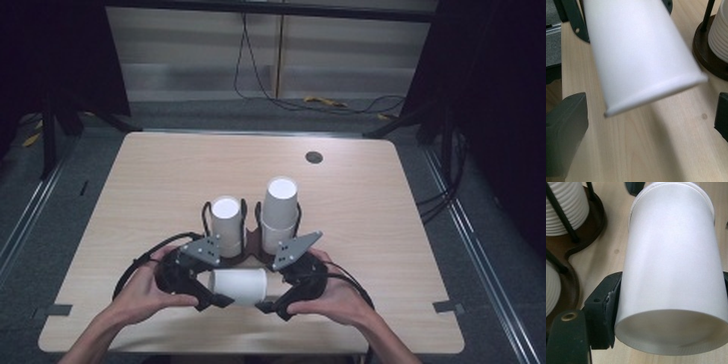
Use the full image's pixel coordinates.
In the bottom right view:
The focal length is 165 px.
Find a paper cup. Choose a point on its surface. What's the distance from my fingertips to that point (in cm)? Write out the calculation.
Where the fingertips would meet: pixel (669, 283), depth ≈ 11.4 cm
Paper cup: pixel (673, 269), depth ≈ 6.6 cm
Ahead = object depth − fingertip depth = 6.6 − 11.4 = -4.8 cm
Right of the fingertips ≈ -0.3 cm
Down from the fingertips ≈ -0.9 cm
Distance = √(ahead² + right² + down²) = √((-4.8)² + (-0.3)² + (-0.9)²) = 4.9 cm
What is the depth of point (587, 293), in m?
0.176
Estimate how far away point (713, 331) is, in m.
0.073
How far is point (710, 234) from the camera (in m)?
0.085
